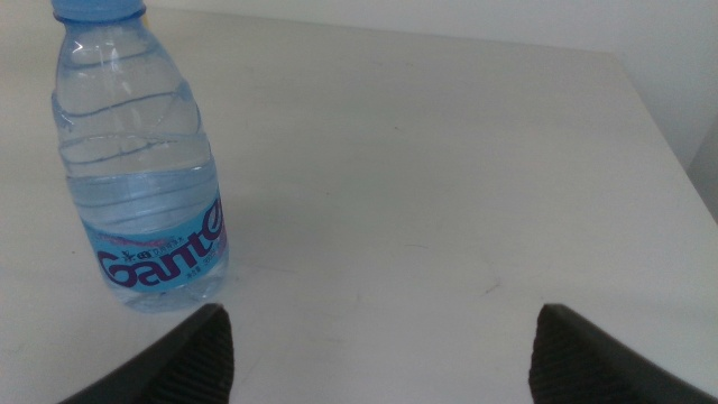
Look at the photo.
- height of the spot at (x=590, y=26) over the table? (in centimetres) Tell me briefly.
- Its height is 2.2 cm.
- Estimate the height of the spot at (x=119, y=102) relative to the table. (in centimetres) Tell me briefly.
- It's 12.1 cm up.
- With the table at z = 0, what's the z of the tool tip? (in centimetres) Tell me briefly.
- I'd estimate 12.2 cm.
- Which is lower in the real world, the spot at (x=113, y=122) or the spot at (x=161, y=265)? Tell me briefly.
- It's the spot at (x=161, y=265).
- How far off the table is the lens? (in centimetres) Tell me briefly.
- It's 22.1 cm up.
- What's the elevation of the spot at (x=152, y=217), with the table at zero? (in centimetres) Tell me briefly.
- Its height is 6.9 cm.
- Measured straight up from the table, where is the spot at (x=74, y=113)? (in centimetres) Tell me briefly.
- Its height is 11.7 cm.
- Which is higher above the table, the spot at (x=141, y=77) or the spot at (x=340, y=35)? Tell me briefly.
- It's the spot at (x=141, y=77).
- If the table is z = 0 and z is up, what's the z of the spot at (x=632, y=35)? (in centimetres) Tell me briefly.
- It's 1.8 cm up.
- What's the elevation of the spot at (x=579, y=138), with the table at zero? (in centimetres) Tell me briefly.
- It's 0.0 cm up.
